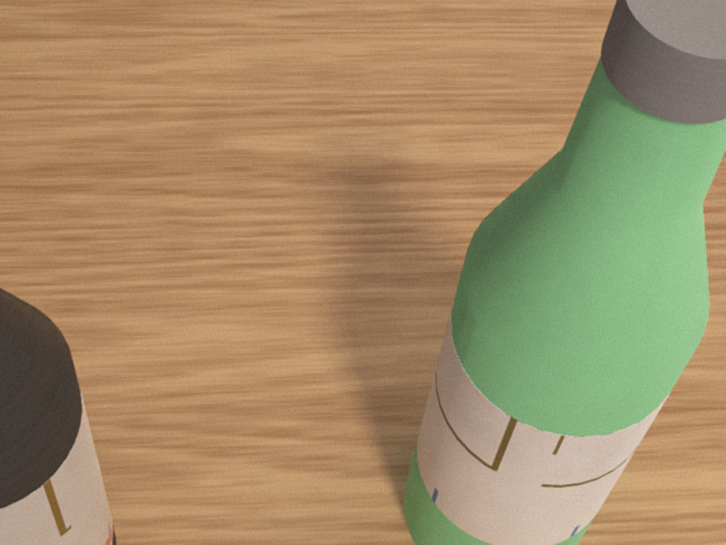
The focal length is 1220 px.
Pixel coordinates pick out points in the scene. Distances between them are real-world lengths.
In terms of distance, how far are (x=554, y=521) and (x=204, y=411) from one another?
0.135 m

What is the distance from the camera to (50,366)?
11.25 inches

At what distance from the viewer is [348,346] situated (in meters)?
0.440

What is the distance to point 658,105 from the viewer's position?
222mm

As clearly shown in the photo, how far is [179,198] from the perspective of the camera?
0.470 meters

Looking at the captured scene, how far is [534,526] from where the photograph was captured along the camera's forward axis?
0.345m

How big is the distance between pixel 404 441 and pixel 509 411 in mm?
127

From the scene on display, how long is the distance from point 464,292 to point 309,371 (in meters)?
0.149

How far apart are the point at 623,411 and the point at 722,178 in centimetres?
23.6

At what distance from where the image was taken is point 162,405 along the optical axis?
421mm

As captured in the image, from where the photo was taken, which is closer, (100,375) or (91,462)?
(91,462)

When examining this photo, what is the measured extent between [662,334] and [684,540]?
0.528 ft

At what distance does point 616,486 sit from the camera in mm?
417

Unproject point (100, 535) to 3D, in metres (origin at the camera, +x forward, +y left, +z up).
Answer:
(0.355, 0.077, -0.077)

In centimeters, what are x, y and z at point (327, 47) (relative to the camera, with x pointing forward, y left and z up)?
(52.1, 1.5, 9.6)

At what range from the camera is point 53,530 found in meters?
0.319

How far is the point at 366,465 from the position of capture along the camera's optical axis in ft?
1.359

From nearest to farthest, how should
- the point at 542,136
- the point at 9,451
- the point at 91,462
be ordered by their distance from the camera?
the point at 9,451
the point at 91,462
the point at 542,136

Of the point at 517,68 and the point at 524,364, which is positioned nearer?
the point at 524,364

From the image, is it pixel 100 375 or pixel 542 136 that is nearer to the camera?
pixel 100 375

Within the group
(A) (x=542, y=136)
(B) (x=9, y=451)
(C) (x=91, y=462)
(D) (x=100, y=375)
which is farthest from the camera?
(A) (x=542, y=136)

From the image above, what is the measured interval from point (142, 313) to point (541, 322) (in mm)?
207

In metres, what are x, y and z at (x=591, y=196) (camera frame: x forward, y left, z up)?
(0.249, -0.047, 0.015)
